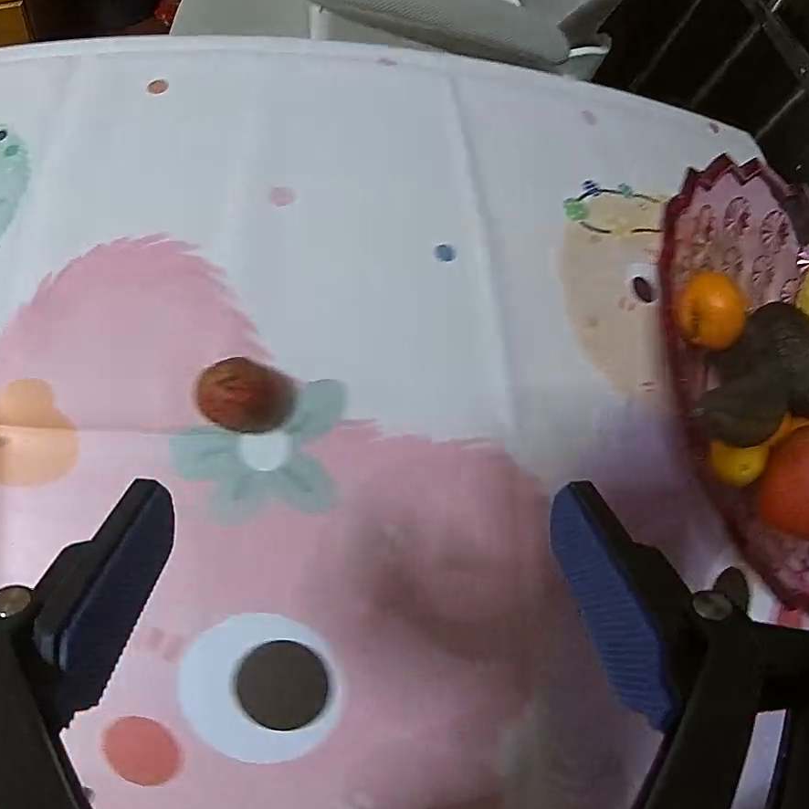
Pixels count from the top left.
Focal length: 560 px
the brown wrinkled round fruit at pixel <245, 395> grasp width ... 29 mm.
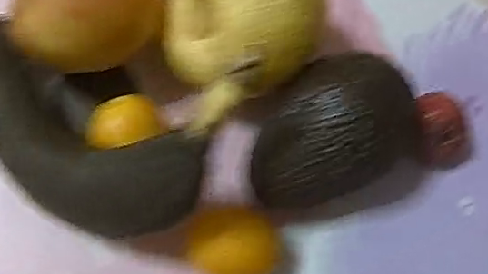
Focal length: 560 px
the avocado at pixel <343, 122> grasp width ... 71 mm.
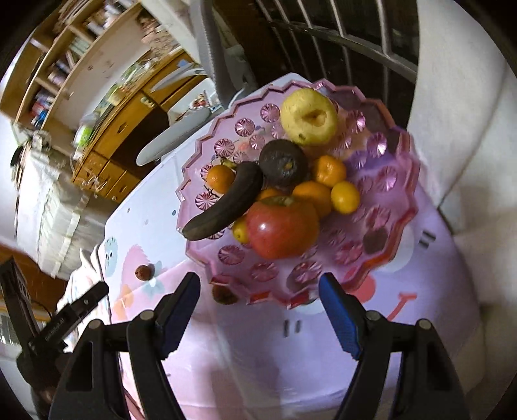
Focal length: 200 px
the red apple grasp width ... 62 mm.
